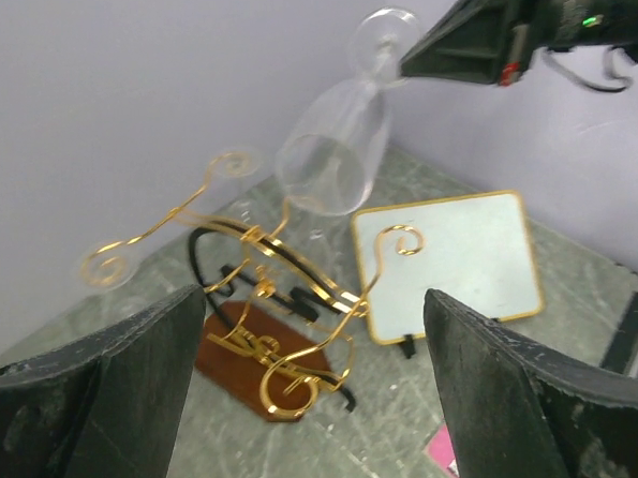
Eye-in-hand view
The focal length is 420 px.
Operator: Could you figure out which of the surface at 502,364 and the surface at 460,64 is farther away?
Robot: the surface at 460,64
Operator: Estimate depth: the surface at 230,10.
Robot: about 63.6 centimeters
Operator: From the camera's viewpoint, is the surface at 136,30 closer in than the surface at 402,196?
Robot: yes
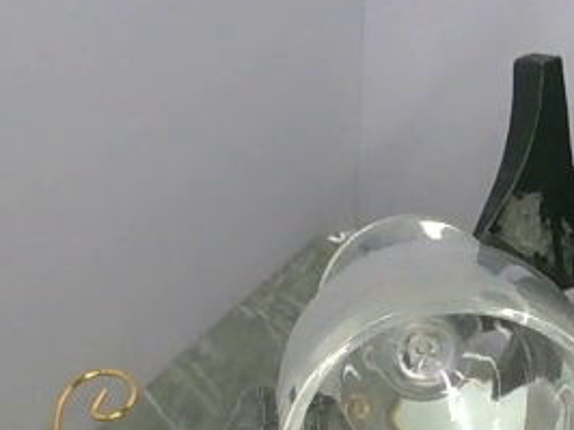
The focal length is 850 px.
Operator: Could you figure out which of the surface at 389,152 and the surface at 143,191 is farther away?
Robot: the surface at 389,152
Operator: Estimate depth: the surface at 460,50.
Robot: about 89.5 centimeters
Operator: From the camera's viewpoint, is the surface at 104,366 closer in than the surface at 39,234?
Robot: no
